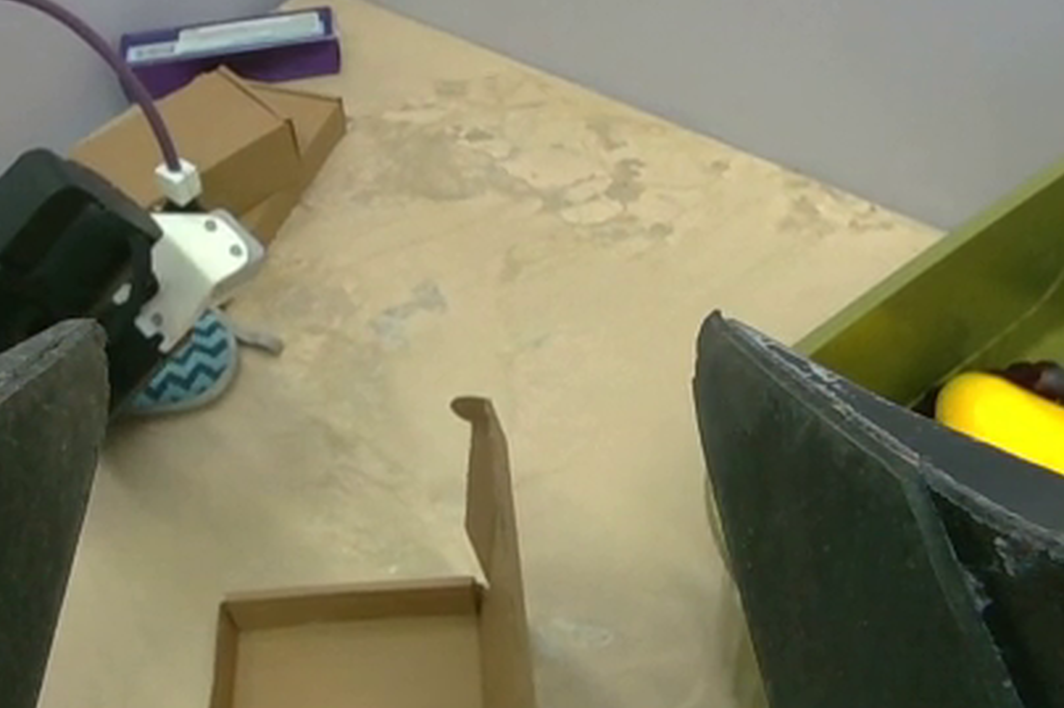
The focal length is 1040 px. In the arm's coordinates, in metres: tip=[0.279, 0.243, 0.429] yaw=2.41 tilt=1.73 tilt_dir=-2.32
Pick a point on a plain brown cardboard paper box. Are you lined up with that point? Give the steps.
Plain brown cardboard paper box: at (370, 706)
Spot straight below the gripper: below the image
Offset right in the image ≈ -0.065 m
Offset up in the image ≈ 0.125 m
Image right, in the arm's axes = (cos(yaw), sin(yaw)) = (cos(2.41), sin(2.41)) = (-0.744, 0.668)
Image up, in the arm's axes = (-sin(yaw), cos(yaw)) = (-0.668, -0.744)
Move = offset right × image right + offset up × image up = -0.065 × (-0.744, 0.668) + 0.125 × (-0.668, -0.744) = (-0.035, -0.136) m
New position = tip + move = (0.279, 0.243) + (-0.035, -0.136) = (0.244, 0.107) m
Length of the move = √((-0.035)² + (-0.136)²) = 0.140 m
Lined up (within 0.02 m)? 0.140 ≥ 0.02, so no
